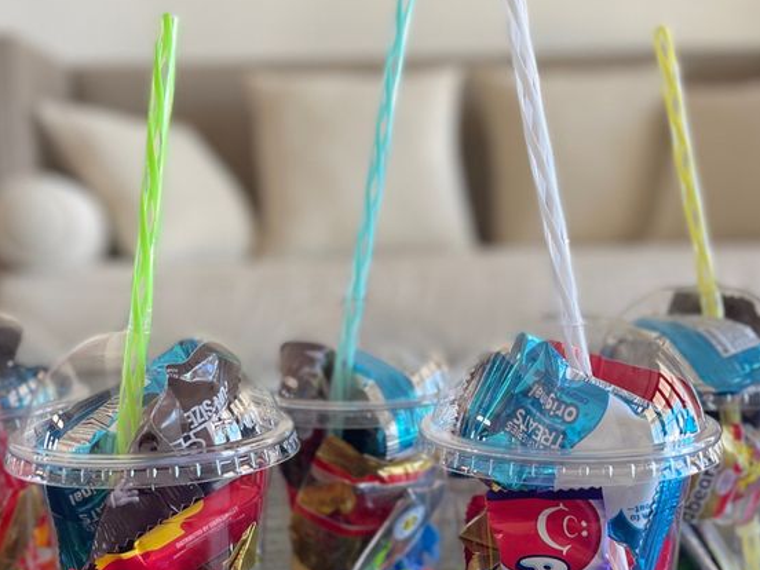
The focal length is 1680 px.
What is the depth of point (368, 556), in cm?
66.5
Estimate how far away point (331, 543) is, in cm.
66.8
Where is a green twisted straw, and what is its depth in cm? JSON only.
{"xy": [136, 310], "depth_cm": 58.4}
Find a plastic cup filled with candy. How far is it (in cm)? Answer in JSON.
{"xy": [572, 537], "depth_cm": 54.4}
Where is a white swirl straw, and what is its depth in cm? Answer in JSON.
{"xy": [545, 174], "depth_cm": 56.9}
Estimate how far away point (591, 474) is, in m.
0.545
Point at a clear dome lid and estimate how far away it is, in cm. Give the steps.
Position in the image: (576, 416)
Edge pixels: (424, 421), (702, 410)
Span in pixels = sqrt((702 - 424)^2 + (421 - 410)^2) = 278 px
Actual span: about 9.4 cm
Depth = focal length * actual span / span in pixels = 1680 * 9.4 / 278 = 56.8 cm
